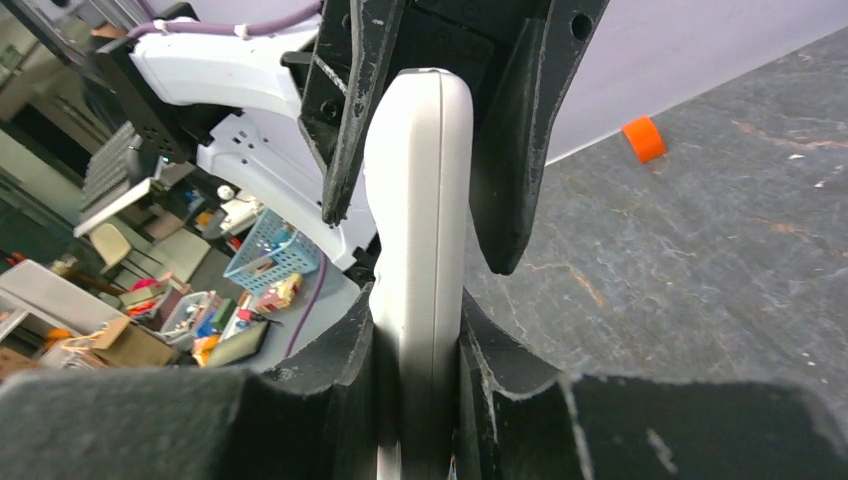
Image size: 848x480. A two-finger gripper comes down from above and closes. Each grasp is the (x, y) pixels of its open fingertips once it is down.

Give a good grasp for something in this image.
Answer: [[625, 155], [667, 135]]

